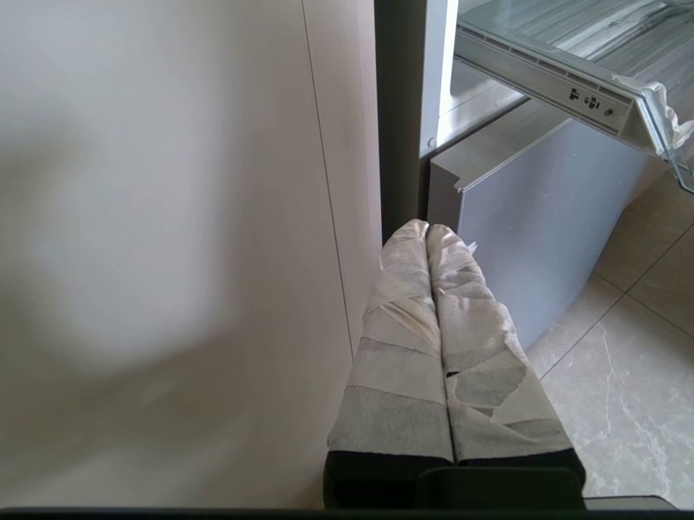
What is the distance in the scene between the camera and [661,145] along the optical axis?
0.371m

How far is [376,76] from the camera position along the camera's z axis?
42.7cm

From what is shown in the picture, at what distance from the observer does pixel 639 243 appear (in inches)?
55.47

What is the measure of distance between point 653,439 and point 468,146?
0.986 metres

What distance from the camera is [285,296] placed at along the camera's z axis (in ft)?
1.754

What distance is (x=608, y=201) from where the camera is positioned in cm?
86.3

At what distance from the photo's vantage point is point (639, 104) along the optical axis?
14.21 inches

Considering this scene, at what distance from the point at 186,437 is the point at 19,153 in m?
0.392

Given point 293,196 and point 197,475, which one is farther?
point 197,475

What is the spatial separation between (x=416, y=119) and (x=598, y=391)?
0.991 metres

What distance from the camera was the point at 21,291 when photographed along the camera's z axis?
1.106 ft

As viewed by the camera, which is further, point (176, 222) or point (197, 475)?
point (197, 475)

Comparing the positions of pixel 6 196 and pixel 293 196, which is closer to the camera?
pixel 6 196

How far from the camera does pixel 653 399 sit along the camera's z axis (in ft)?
3.680

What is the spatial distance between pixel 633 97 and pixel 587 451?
0.963m

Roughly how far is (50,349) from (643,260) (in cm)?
150.2

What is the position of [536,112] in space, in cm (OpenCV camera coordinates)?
(22.7, -17.7, 55.3)

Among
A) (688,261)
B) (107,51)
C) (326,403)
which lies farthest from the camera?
(688,261)

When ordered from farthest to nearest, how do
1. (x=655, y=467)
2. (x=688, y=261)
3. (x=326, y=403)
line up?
(x=688, y=261) > (x=655, y=467) > (x=326, y=403)

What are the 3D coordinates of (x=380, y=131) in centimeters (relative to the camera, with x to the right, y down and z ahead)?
(3.7, -13.9, 51.3)

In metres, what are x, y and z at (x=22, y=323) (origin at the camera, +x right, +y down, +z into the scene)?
(-0.227, 0.045, 0.351)

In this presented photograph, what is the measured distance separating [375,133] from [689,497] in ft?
3.644

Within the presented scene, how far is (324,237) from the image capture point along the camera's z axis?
51.7cm
